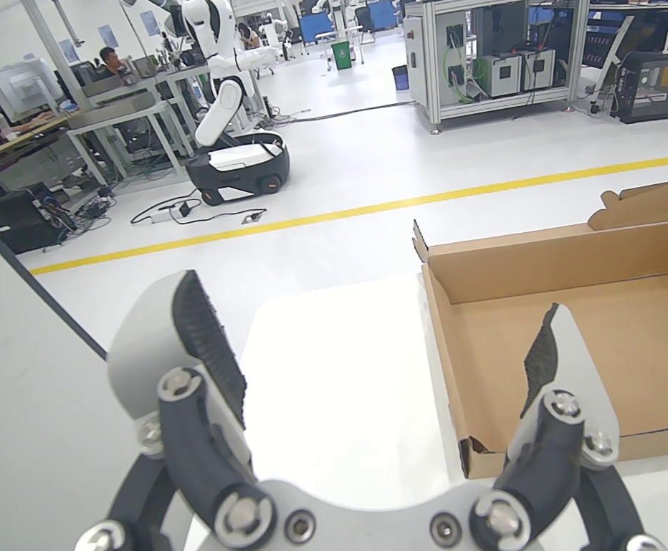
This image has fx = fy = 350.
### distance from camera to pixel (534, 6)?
2.862m or so.

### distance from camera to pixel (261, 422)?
0.355m or so.

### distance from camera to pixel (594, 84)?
2.610m or so.

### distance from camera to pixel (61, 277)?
2.381m or so.

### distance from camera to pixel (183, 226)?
2.528m or so.

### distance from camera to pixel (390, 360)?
0.378m or so.

